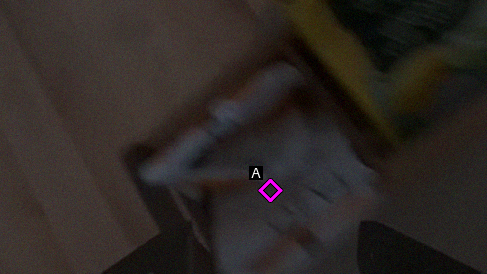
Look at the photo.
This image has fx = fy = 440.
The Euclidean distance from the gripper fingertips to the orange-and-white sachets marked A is 51 millimetres.
